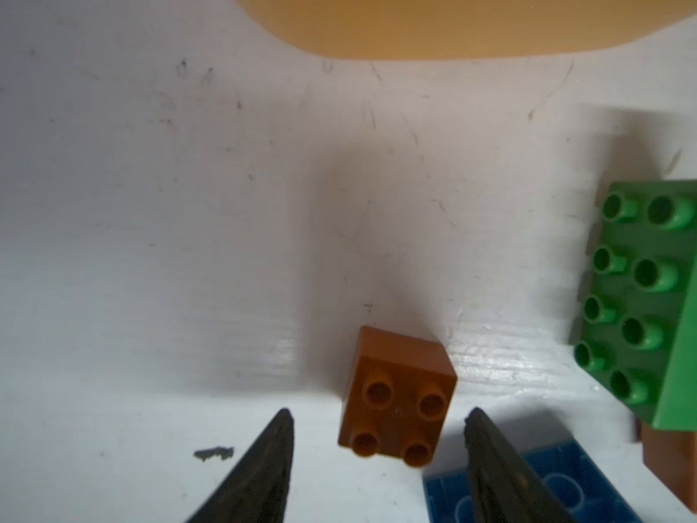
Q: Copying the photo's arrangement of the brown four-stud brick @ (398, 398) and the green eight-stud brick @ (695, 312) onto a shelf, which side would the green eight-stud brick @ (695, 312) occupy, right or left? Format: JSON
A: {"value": "right"}
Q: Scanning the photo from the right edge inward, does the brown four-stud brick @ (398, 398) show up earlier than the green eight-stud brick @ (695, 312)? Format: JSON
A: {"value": "no"}
